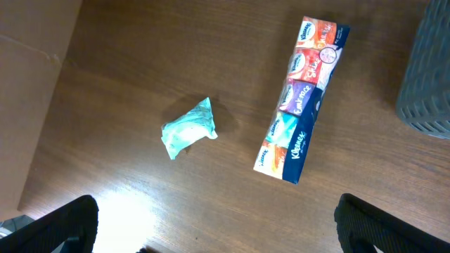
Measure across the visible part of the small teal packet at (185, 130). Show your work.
Real size ≈ 10.9 cm
Edges: (163, 142), (212, 117)
Size in pixels = √((212 - 163)² + (142 - 117)²) = 55 px
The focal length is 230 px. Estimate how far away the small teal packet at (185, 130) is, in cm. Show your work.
Depth = focal length × real size / size in pixels = 230 × 10.9 / 55 = 45.6 cm
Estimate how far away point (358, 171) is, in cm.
38.5
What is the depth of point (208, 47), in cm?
46.8
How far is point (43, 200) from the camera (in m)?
0.546
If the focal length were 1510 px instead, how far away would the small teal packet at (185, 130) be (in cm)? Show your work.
Depth = focal length × real size / size in pixels = 1510 × 10.9 / 55 = 299.3 cm
